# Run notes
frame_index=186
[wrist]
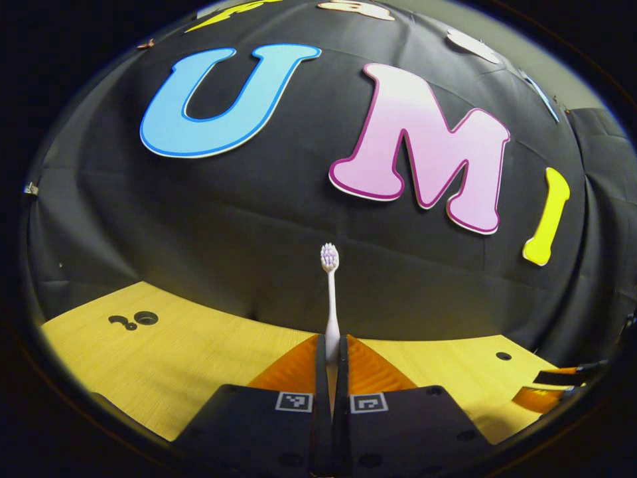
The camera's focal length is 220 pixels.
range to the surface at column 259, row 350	0.318 m
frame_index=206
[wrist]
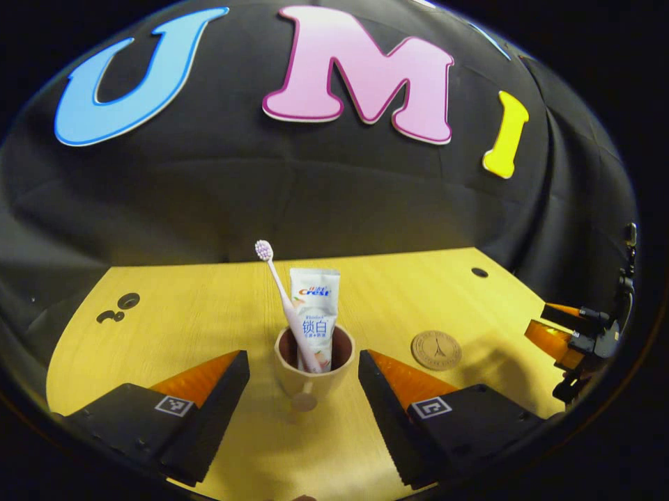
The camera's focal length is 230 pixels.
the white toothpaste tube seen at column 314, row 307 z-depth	0.203 m
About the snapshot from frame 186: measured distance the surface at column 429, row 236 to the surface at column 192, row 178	0.418 m
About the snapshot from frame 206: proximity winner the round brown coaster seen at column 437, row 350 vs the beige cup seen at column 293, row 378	The beige cup
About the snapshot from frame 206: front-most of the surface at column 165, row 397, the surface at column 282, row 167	The surface at column 165, row 397
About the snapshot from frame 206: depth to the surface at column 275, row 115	0.258 m
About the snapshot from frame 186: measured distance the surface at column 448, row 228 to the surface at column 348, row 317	0.268 m
